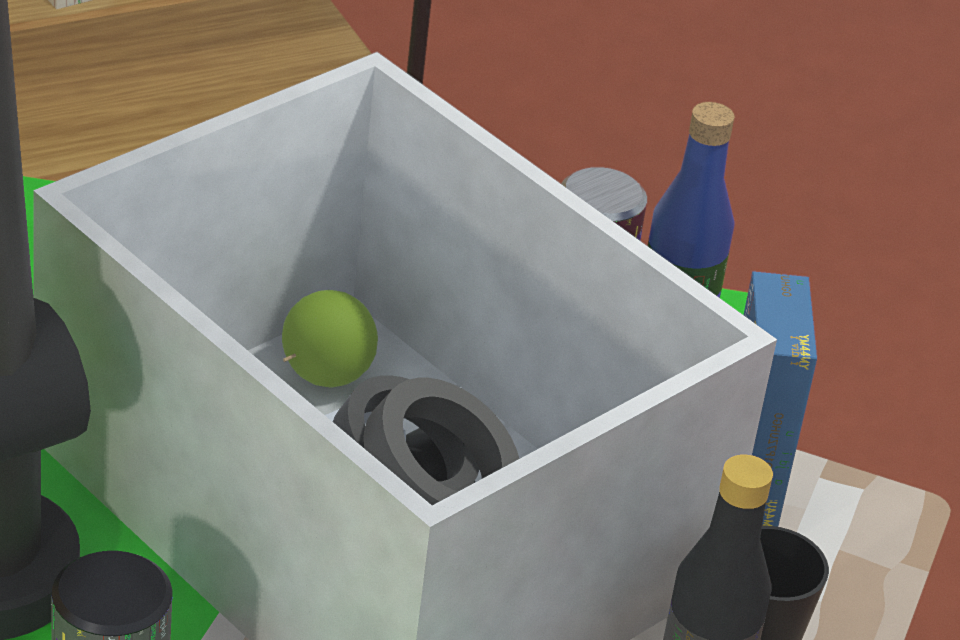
Assess if the surface at (x=443, y=80) is at a larger distance from the camera than the bottle located at (x=726, y=563). Write 1 for yes and 0 for no. 1
The surface at (x=536, y=277): less than 3 meters from camera? Write 1 for yes and 0 for no. 1
Is the surface at (x=628, y=267) nearer than 3.6 meters to the camera or not? Write 1 for yes and 0 for no. 1
